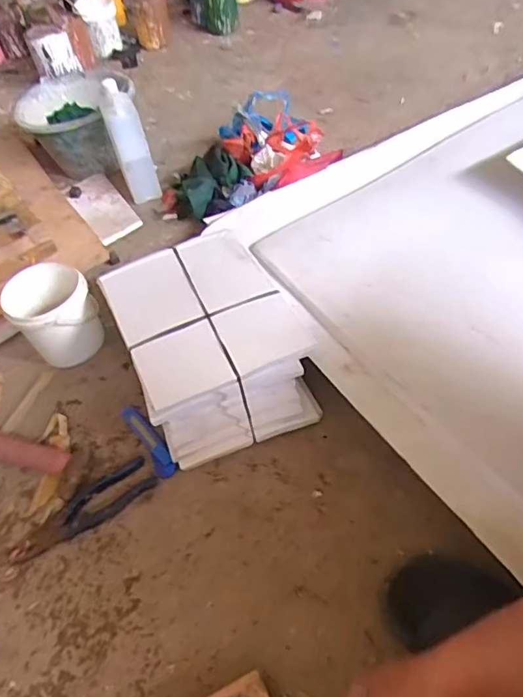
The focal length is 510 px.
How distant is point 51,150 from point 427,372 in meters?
0.866

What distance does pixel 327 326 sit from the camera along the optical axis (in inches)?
28.71

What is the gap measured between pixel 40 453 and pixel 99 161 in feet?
2.100

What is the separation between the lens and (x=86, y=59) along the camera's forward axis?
132.1 centimetres

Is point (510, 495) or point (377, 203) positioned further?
point (377, 203)

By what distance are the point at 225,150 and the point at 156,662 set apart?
834 mm

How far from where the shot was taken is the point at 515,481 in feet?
1.830

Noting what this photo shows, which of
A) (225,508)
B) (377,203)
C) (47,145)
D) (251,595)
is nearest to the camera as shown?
(251,595)

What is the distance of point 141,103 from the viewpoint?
1.206 m

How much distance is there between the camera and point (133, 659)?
553mm

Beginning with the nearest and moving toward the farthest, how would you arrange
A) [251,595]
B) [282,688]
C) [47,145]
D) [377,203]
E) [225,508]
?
[282,688], [251,595], [225,508], [377,203], [47,145]

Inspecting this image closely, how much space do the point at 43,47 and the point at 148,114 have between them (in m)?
0.332

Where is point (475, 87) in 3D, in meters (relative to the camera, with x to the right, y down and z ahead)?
(0.544, -0.664, 1.307)

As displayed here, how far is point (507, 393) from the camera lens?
0.638m

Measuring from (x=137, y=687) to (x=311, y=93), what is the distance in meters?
1.230

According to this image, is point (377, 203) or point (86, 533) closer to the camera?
point (86, 533)

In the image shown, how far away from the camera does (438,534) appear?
607 mm

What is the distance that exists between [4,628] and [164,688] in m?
0.200

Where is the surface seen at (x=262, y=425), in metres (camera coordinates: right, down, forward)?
(0.002, 0.103, 0.681)

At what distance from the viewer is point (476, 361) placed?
0.685 meters

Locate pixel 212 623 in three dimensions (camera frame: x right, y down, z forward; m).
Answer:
(-0.055, 0.305, 0.565)

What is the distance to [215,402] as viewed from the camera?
66.1 cm
